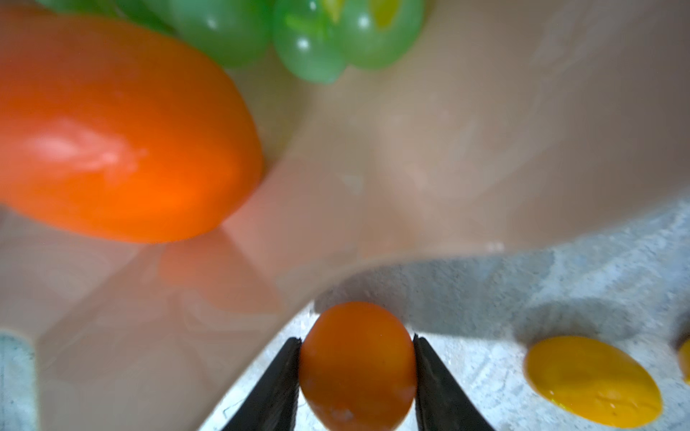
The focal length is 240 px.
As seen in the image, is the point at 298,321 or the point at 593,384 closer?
the point at 593,384

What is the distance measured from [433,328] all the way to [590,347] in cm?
5.3

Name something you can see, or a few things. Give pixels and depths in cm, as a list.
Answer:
- small orange fruit (357, 372): 7.3 cm
- yellow kumquat (593, 381): 7.8 cm

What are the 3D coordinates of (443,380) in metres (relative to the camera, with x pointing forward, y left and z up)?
(0.074, -0.027, -0.048)

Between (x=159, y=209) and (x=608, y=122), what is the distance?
0.441 feet

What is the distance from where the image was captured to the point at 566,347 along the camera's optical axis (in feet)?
0.287

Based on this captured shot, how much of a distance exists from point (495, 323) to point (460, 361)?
0.022 meters

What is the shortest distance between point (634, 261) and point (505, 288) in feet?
0.144

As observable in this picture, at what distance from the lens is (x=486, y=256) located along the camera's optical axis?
94 millimetres

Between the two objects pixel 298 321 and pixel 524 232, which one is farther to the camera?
pixel 298 321

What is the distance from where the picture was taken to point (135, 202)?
5.7 centimetres

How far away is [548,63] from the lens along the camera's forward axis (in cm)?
7.7

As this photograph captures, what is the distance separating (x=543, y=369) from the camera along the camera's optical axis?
0.086 meters

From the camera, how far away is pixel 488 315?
99 mm

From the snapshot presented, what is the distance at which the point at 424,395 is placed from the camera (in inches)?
3.26

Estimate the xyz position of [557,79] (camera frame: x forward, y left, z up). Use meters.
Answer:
(0.077, -0.065, 0.040)

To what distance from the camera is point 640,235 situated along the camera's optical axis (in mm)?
85
